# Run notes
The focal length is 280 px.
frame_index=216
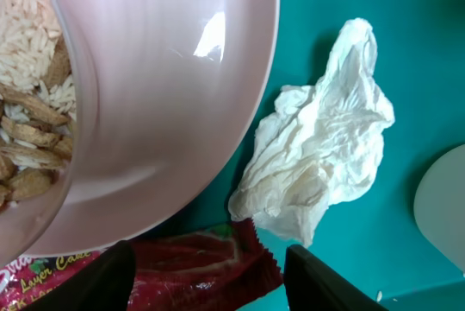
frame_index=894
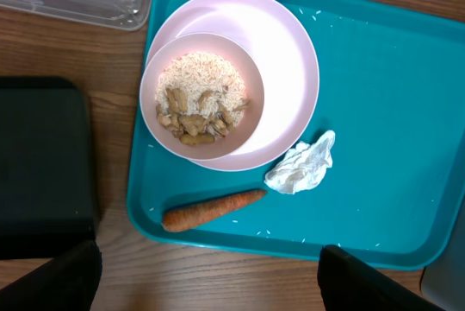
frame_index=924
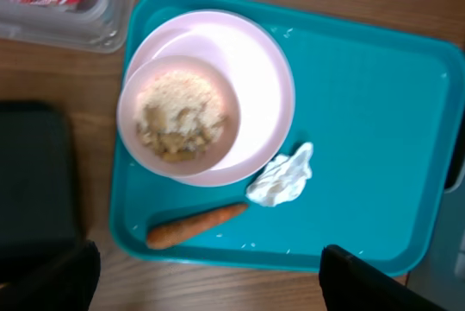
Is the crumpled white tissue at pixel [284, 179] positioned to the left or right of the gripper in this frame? right
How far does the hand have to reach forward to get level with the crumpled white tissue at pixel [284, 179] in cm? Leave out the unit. 21.2
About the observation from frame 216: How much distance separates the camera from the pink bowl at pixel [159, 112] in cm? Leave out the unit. 12.0
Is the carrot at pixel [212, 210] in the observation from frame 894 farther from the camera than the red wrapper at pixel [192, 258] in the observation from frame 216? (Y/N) Y
